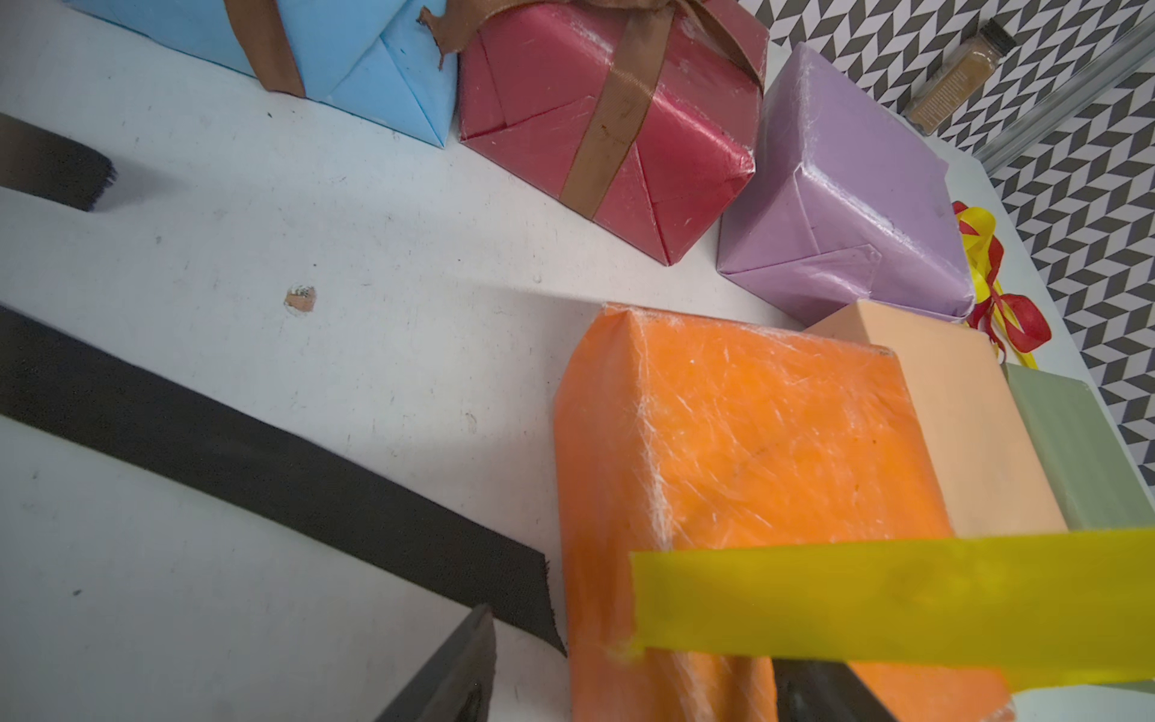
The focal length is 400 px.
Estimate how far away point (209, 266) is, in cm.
14.8
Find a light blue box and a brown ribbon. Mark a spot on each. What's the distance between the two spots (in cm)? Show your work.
Light blue box: at (367, 56), depth: about 16.9 cm
Brown ribbon: at (271, 73), depth: about 17.1 cm
Gap across the image: about 4.3 cm
Depth gap = 17.1 - 16.9 = 0.2 cm
Straight-line distance = sqrt(gap across the image^2 + depth gap^2) = sqrt(4.3^2 + 0.2^2) = 4.3 cm
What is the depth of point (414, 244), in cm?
18.5
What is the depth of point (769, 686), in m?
0.094
